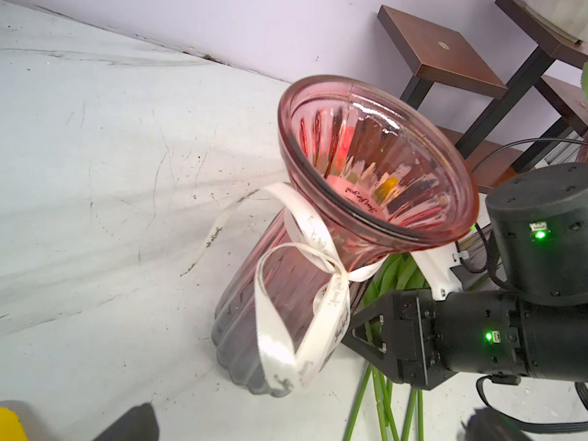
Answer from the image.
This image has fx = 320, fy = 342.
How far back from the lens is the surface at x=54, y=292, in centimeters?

28 centimeters.

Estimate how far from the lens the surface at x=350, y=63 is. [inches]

22 inches.

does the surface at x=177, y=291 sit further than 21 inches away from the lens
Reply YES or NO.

NO.

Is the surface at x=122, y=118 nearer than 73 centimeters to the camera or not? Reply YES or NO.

YES.

